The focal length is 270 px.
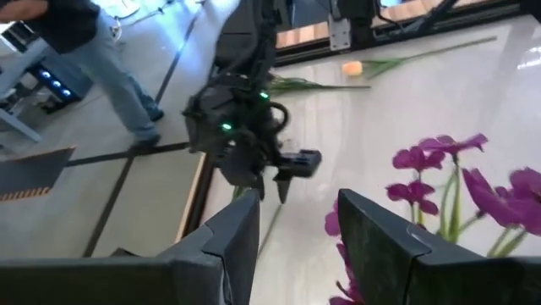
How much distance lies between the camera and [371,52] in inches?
27.50

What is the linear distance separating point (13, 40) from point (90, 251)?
2.468 metres

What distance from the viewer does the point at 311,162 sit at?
1.295 ft

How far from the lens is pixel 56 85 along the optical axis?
9.708ft

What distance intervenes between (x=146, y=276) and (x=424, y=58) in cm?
74.0

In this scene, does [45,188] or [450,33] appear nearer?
[450,33]

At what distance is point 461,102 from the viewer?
52.6 cm

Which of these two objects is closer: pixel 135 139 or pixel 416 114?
pixel 416 114

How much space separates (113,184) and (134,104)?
633 millimetres

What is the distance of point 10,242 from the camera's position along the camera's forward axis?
1.983m

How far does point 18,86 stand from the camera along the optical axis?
9.606ft

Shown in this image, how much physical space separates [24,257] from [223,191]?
2.130 m

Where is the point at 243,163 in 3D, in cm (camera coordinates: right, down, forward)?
(-4.0, 1.1, 37.5)

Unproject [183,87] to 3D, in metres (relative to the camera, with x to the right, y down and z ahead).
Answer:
(-0.843, -0.641, 2.580)

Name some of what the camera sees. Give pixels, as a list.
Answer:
- purple blossoms [439,157]

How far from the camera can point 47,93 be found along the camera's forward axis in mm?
3064

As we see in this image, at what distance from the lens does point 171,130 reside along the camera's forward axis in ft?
7.320

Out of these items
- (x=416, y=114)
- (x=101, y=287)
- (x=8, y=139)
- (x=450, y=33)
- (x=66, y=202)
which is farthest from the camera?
(x=8, y=139)
